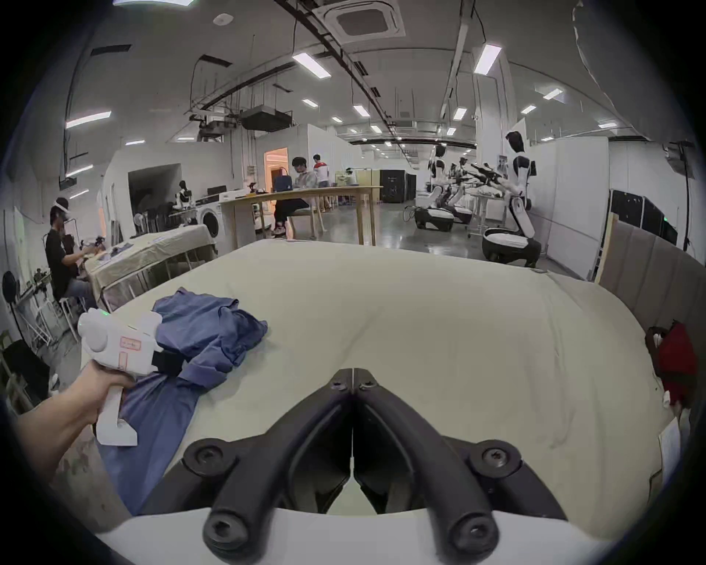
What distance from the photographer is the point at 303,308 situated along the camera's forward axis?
506 mm

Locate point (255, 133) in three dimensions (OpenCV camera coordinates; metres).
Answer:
(-3.704, -5.638, 6.002)

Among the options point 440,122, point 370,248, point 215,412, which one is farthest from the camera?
point 440,122

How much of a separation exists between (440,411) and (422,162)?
8254 mm

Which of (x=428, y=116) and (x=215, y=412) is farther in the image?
(x=428, y=116)

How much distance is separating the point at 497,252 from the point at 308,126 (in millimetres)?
6718

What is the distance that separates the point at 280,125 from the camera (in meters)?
5.494

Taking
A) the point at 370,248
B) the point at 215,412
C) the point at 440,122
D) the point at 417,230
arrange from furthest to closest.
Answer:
1. the point at 440,122
2. the point at 417,230
3. the point at 370,248
4. the point at 215,412

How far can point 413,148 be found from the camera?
256.76 inches

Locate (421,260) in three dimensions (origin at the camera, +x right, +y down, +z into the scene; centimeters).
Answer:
(27.8, -9.1, 82.0)

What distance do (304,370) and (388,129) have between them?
28.713 ft

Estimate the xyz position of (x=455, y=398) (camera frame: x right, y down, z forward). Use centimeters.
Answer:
(15.7, 17.7, 26.3)

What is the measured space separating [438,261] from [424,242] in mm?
2133

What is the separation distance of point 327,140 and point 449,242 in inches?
257.78

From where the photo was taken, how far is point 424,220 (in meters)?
3.350

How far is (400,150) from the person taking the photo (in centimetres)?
655.2

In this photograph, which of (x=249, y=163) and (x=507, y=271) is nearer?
(x=507, y=271)

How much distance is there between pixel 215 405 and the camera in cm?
24.3

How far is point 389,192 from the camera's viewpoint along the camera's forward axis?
7.211 meters

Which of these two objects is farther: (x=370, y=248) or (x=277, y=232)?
(x=277, y=232)

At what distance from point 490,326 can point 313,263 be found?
2.097 ft

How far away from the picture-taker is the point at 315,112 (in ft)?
21.440

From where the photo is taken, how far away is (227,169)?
19.855ft
